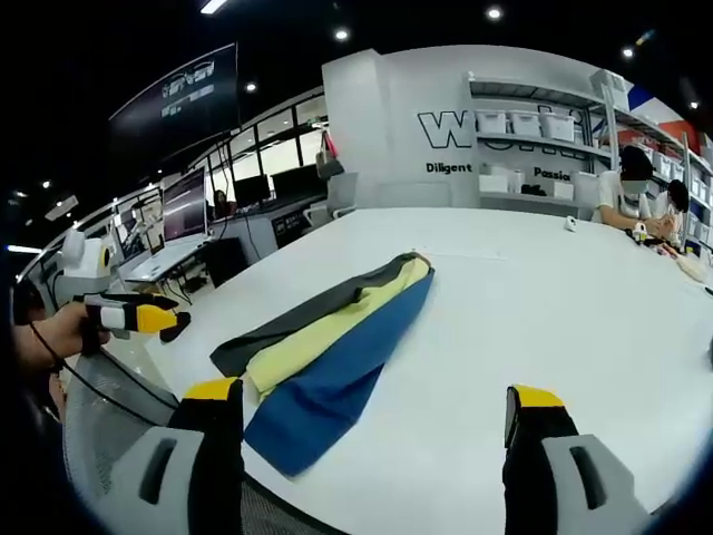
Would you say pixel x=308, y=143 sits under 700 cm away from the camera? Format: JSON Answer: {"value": true}
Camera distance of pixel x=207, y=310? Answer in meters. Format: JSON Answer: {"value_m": 0.464}
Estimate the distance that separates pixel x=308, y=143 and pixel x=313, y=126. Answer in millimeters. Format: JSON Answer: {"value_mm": 302}
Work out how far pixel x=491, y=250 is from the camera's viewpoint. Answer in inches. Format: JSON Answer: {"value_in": 22.1}
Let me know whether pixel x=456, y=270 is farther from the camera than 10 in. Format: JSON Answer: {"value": true}
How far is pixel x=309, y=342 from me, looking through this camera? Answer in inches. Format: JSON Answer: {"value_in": 11.7}
